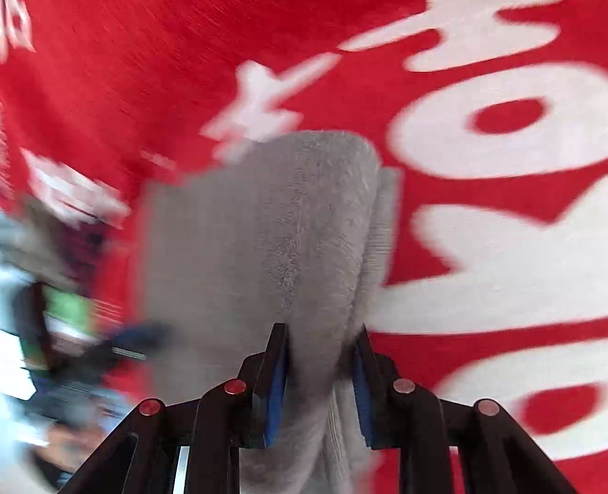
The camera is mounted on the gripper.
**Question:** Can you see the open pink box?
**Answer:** no

